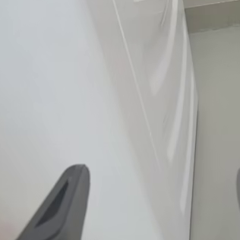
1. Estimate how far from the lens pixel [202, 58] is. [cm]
roughly 88.2 centimetres
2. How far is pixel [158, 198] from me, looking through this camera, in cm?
roughly 34.0 centimetres
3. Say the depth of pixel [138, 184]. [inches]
roughly 12.0 inches
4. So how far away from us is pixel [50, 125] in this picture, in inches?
roughly 11.1 inches
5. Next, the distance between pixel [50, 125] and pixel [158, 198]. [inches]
roughly 4.9 inches
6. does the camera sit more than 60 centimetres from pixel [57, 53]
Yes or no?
no
